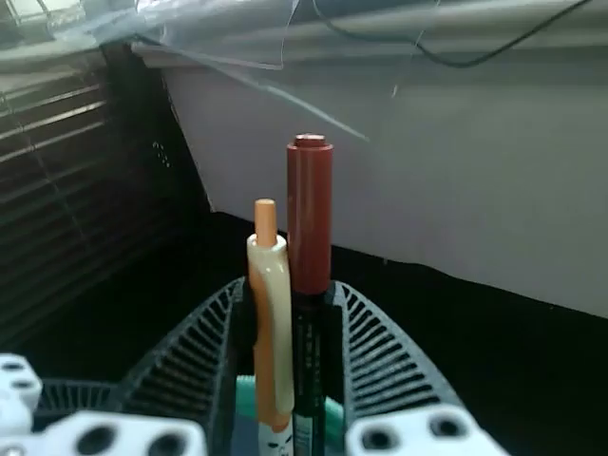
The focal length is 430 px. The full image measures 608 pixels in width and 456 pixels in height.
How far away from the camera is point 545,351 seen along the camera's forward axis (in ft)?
1.265

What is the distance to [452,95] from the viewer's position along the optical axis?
341 mm

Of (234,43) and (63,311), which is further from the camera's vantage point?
(63,311)

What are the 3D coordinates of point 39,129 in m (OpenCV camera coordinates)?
(-0.347, -0.120, 0.572)

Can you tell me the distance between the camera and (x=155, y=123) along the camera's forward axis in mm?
688

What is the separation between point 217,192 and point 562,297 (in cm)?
50.6

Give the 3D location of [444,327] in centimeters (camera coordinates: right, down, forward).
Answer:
(14.3, 10.8, 43.7)

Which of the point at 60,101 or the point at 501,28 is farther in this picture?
the point at 60,101

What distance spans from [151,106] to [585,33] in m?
0.581

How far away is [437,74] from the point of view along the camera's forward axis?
339 mm

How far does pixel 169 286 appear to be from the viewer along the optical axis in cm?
62.8

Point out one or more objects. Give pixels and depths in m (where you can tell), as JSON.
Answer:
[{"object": "orange-and-cream pen", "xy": [270, 313], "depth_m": 0.122}, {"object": "white wall", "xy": [475, 172], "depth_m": 0.377}, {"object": "brown-capped marker", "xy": [310, 218]}]

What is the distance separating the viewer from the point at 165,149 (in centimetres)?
71.0

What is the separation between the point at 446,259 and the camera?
47.5 centimetres

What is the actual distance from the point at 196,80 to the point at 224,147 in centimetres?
10.0

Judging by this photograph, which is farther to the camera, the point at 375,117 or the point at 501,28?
the point at 375,117

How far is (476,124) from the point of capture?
0.345m

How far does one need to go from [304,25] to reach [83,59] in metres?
0.381
